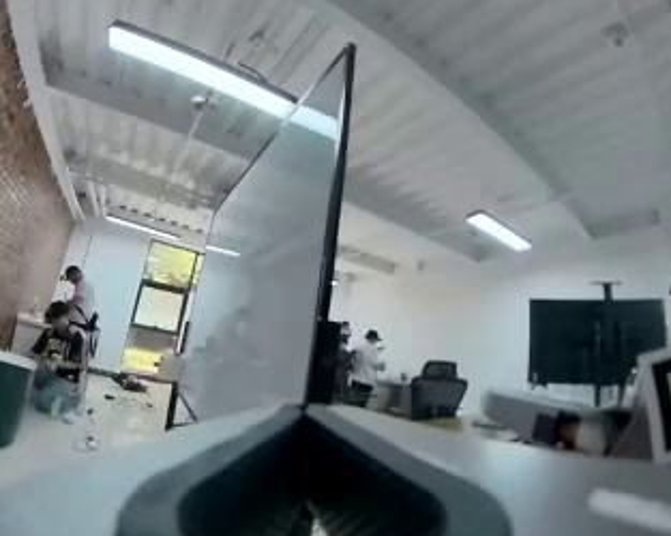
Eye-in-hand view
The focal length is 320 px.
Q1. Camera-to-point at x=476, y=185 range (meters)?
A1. 2.90 meters.

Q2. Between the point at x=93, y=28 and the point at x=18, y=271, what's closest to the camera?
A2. The point at x=93, y=28.

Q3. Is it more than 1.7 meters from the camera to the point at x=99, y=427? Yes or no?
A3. Yes.

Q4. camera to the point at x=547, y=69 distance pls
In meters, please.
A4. 1.55 meters.

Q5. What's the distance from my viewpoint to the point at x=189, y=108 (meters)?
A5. 2.13 meters.

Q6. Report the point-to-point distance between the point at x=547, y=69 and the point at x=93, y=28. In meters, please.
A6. 2.73 meters.

